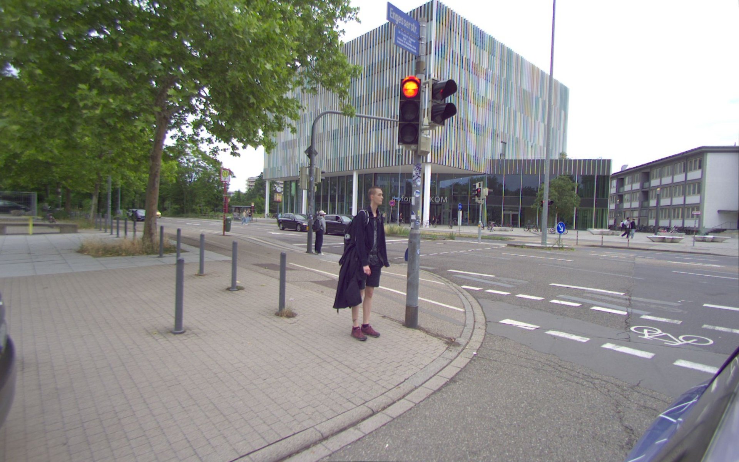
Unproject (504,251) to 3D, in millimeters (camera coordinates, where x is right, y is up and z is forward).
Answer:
(6122, -1058, 16730)

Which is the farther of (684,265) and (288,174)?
(288,174)

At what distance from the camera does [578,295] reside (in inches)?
295

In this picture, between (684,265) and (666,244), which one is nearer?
(684,265)

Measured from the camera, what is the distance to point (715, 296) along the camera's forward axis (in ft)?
25.4

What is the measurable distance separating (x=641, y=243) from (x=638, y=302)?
23972 mm

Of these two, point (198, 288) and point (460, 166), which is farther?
point (460, 166)

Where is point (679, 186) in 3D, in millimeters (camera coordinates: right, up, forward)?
(46938, 5677, 57030)

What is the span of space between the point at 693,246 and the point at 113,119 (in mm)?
31082

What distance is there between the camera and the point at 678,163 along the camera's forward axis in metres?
56.9

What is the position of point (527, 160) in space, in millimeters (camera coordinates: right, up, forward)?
(24152, 9449, 56602)

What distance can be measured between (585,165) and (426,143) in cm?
5920

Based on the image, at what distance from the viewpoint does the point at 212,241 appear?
1582cm

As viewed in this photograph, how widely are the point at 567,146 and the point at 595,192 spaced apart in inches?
1069

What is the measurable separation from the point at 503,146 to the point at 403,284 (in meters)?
56.1

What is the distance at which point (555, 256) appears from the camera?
15.0m

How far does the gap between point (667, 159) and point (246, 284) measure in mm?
73151

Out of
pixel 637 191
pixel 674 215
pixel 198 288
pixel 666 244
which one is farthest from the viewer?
pixel 637 191

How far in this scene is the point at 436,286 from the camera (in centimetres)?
832

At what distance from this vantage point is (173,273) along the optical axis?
799 centimetres

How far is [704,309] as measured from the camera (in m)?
6.50

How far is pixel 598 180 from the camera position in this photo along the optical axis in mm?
54307

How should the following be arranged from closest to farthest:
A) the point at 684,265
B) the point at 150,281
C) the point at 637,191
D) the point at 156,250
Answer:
the point at 150,281 < the point at 156,250 < the point at 684,265 < the point at 637,191
